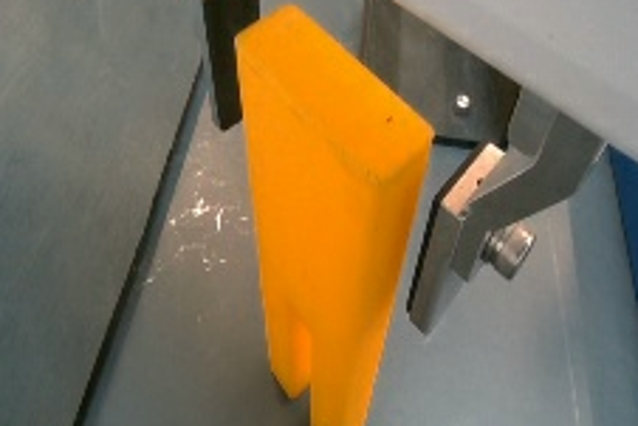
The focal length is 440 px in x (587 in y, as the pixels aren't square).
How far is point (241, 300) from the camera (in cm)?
25.6
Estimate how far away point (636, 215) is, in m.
0.263
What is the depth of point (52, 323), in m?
0.219
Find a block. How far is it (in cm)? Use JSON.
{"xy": [337, 159], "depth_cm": 9.8}
